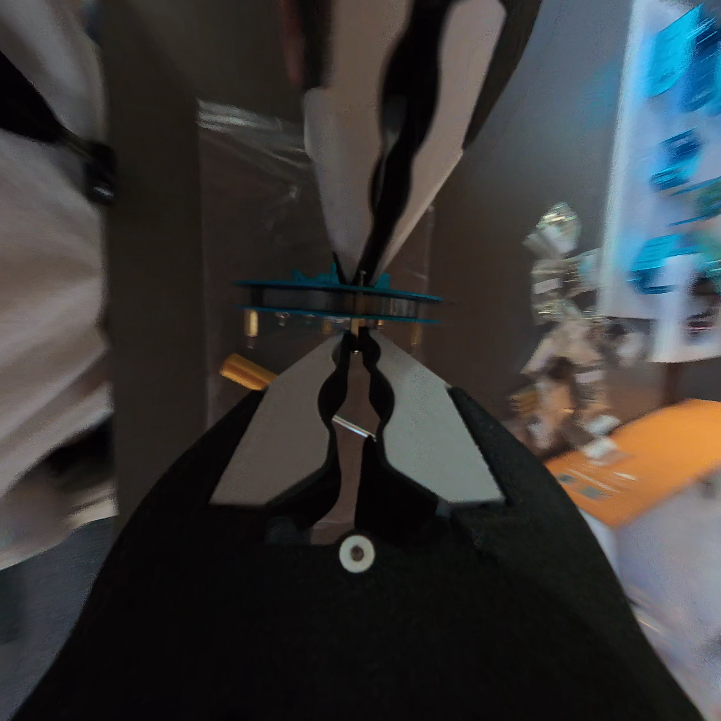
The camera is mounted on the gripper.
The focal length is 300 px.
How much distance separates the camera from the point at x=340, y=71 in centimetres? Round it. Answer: Approx. 9 centimetres.
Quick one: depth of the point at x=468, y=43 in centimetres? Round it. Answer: Approx. 10 centimetres.
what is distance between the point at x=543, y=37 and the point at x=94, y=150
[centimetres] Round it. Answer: Approx. 37 centimetres.
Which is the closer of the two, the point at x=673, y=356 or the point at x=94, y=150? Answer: The point at x=94, y=150.
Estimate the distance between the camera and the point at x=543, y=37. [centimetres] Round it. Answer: Approx. 27 centimetres.
